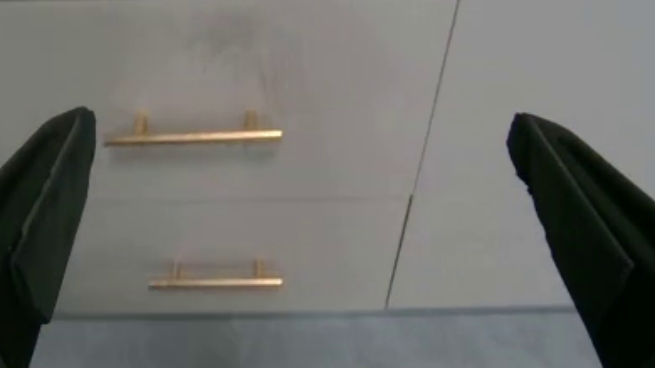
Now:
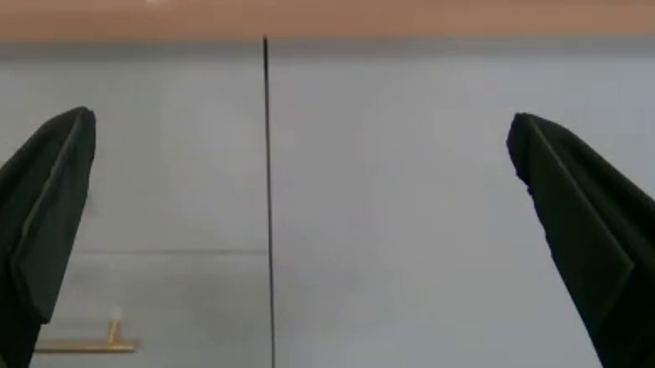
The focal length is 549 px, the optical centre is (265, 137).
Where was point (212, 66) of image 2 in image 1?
out of view
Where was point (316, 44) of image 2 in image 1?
out of view
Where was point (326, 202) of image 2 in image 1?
out of view
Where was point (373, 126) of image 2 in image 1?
out of view
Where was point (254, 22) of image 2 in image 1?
out of view
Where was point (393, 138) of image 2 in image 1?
out of view
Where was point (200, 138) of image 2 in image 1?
out of view
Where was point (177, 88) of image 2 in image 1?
out of view
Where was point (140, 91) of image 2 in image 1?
out of view
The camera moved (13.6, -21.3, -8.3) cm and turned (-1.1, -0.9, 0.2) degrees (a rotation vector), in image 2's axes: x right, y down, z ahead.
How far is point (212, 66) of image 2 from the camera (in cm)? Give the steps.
Match in image 1: out of view, so can't triangulate
Depth by eye ~ 34.8 cm
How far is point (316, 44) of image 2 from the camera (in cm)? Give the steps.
Match in image 1: out of view, so can't triangulate
Depth by eye ~ 33.3 cm
